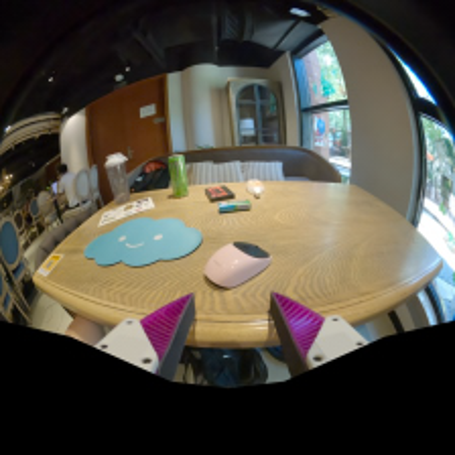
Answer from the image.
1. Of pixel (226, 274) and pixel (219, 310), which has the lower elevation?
pixel (219, 310)
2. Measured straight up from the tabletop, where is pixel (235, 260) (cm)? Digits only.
3.1
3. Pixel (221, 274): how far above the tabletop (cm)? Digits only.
2.0
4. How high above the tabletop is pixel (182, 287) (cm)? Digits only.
0.0
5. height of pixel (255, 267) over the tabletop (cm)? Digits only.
1.7
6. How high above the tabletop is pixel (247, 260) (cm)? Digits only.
2.9
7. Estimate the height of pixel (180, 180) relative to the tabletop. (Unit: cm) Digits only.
6.3
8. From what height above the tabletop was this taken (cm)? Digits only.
19.0
